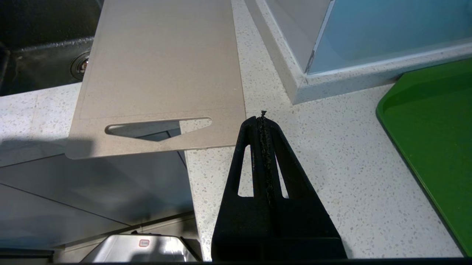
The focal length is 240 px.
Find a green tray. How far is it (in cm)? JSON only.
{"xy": [425, 106], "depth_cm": 35.7}
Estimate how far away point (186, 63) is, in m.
0.39
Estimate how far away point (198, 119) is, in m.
0.34
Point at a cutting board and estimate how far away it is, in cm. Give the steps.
Location: (163, 76)
Edge pixels: (83, 80), (239, 67)
Size in the image = sqrt((239 - 83)**2 + (80 - 67)**2) = 157 px
Actual size ~ 24.8 cm
Distance from the camera = focal length * actual size / size in the image = 240 * 24.8 / 157 = 37.9 cm
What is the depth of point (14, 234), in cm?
67.7
